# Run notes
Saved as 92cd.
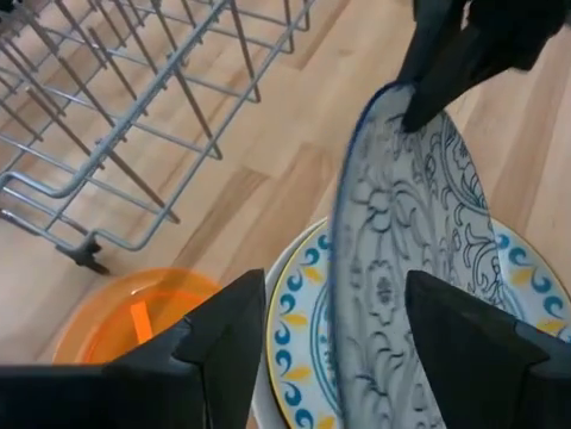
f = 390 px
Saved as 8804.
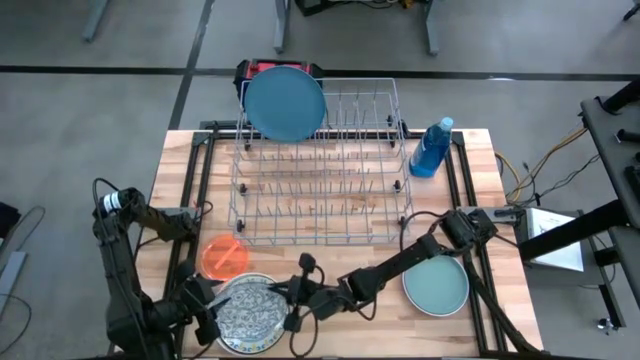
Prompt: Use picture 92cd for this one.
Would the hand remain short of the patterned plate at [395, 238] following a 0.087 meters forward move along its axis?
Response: No.

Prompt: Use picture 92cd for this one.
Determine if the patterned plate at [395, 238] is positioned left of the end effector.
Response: No.

